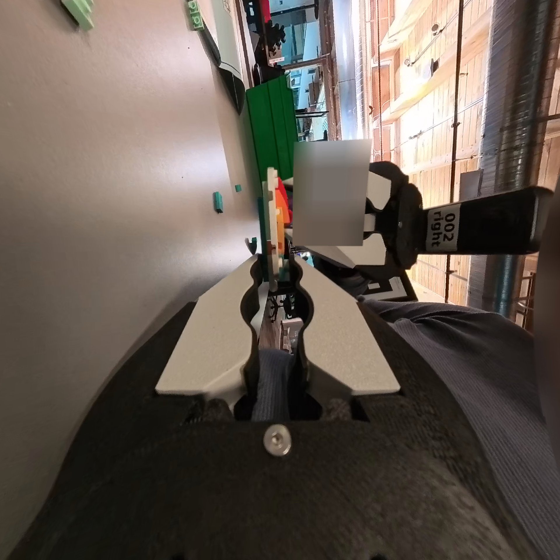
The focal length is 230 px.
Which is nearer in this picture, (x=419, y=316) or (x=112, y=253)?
(x=112, y=253)

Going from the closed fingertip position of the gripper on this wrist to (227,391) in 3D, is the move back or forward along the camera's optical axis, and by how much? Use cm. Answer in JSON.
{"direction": "back", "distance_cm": 8.6}

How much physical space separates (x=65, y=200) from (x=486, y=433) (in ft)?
0.958

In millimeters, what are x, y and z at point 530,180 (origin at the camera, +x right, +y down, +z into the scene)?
(2077, -819, 1944)

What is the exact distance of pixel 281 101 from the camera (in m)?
0.514

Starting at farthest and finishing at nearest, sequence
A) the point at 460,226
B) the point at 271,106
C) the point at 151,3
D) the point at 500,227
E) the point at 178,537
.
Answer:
the point at 271,106 > the point at 460,226 > the point at 500,227 > the point at 151,3 > the point at 178,537

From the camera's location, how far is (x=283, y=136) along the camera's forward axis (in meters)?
0.531

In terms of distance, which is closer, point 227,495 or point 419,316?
point 227,495

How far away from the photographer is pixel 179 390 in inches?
2.49

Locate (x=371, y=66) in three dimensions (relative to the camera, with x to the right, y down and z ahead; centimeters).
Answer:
(188.5, -441.8, 485.9)

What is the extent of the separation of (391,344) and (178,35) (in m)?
0.237

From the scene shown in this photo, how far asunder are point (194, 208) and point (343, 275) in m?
0.149

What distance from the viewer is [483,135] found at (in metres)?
2.129

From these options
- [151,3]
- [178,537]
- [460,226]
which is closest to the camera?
[178,537]

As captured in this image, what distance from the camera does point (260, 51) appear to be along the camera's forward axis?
11.815 feet

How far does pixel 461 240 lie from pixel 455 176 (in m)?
4.218

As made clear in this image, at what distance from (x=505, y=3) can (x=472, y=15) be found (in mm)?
1805

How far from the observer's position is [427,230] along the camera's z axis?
0.731ft

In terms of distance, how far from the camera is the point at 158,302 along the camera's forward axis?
99mm

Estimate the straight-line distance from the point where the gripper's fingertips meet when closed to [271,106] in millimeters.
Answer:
520

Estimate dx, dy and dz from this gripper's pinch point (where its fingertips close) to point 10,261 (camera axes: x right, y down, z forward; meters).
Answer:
(-0.057, 0.011, -0.103)

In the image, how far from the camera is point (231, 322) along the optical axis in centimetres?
8.5

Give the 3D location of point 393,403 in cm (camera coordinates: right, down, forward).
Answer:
(3.0, 3.2, 6.1)

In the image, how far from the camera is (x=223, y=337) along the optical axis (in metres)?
0.079

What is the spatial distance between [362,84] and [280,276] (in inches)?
254.66

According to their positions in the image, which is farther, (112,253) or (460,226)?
(460,226)

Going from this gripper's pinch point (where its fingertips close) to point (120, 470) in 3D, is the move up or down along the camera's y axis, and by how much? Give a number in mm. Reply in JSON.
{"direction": "down", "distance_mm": 52}
